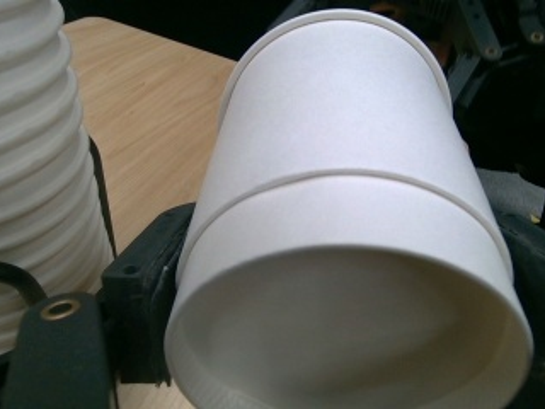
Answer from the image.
Figure out whether the spot at pixel <501, 259> or the spot at pixel <256, 103> is nearer the camera.
Answer: The spot at pixel <501, 259>
Now find how far the spot at pixel <167, 116> is from the spot at pixel <256, 103>. Use millimeters.
Answer: 361 mm
Can you tell how far the spot at pixel <384, 145> is from the camera in millimeters?
Answer: 62 mm
Camera-to-spot at pixel <167, 116> range in millimeters?
Answer: 418 mm
Depth to the spot at pixel <58, 363>, please. Use millimeters.
Answer: 53 mm
What distance separates the spot at pixel <113, 280> from the camera in millimeters?
Answer: 66 mm
Compute the depth of the spot at pixel <177, 268> in camera coordinates. Use millimeters.
Answer: 72 mm
